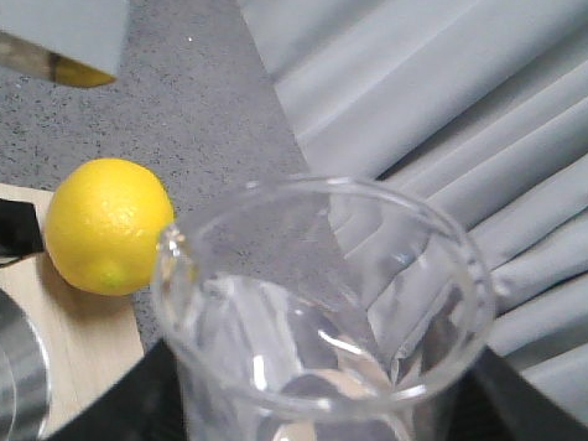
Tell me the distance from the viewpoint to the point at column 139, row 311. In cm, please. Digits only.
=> 39.2
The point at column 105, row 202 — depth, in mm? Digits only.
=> 307
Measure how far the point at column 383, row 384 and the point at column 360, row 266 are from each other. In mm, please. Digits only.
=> 30
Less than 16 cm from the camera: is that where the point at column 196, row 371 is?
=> Yes.
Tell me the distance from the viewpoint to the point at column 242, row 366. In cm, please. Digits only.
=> 11.7
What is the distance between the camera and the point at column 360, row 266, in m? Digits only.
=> 0.115
